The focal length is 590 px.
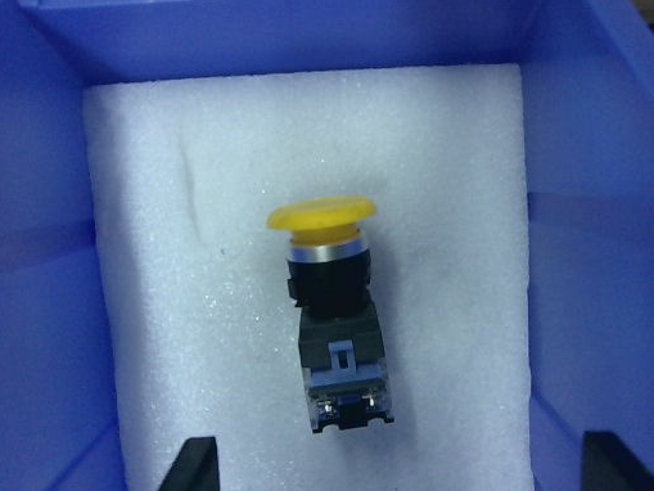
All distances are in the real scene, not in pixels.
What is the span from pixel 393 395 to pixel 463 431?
0.034m

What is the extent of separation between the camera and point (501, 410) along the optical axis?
0.817 feet

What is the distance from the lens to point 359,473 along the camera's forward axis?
0.251 metres

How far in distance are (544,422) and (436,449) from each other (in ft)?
0.150

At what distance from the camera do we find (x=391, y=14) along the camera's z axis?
208mm

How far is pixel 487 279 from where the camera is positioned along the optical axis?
243mm

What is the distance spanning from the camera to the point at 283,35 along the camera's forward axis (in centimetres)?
21.6

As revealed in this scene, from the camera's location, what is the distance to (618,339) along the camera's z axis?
0.590 ft

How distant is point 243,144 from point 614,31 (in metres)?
0.138

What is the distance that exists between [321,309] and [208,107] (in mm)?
92

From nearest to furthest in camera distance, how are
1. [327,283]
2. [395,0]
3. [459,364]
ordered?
[395,0] < [327,283] < [459,364]

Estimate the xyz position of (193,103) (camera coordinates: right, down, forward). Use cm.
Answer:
(-5.3, -5.7, 23.8)

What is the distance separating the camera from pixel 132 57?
0.737ft

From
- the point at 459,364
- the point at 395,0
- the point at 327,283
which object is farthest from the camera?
the point at 459,364

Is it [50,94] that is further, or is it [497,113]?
[497,113]

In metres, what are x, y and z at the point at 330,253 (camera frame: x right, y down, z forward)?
(0.001, 0.003, 0.220)

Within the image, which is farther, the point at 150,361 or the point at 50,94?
the point at 150,361

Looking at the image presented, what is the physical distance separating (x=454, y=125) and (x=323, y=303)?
0.292 ft

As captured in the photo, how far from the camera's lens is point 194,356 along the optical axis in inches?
9.76

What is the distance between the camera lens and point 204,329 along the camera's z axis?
9.72 inches

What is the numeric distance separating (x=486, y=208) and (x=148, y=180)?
0.137 meters

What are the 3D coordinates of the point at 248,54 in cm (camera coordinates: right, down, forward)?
(-3.0, -7.3, 22.6)

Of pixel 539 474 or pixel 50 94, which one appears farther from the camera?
pixel 539 474
